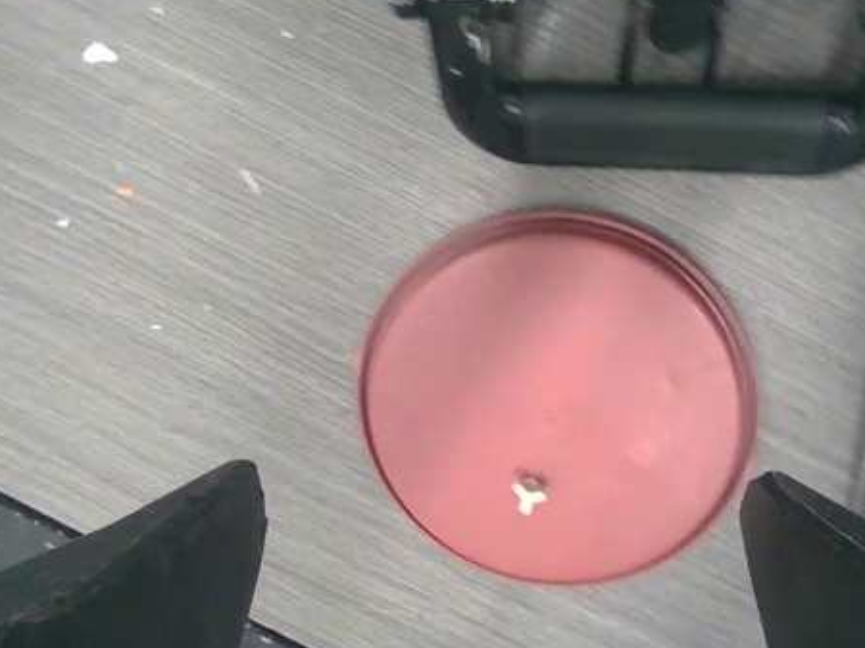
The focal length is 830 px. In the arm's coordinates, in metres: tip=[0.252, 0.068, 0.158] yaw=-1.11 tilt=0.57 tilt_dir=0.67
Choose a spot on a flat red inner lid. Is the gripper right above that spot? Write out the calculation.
Flat red inner lid: pixel (558, 397)
Spot straight below the gripper: (559, 314)
Gap right in the image ~ 0.000 m
Gap up in the image ~ -0.029 m
Image right, in the arm's axes = (cos(yaw), sin(yaw)) = (cos(-1.11), sin(-1.11)) = (0.445, -0.896)
Image up, in the arm's axes = (-sin(yaw), cos(yaw)) = (0.896, 0.445)
Move = gap right * image right + gap up * image up = 0.000 * (0.445, -0.896) + (-0.029) * (0.896, 0.445) = (-0.026, -0.013) m
Target = tip + move = (0.252, 0.068) + (-0.026, -0.013) = (0.226, 0.055) m
Distance to move = sqrt((-0.026)**2 + (-0.013)**2) = 0.029 m
Lined up (within 0.02 m)? 0.029 >= 0.02, so no
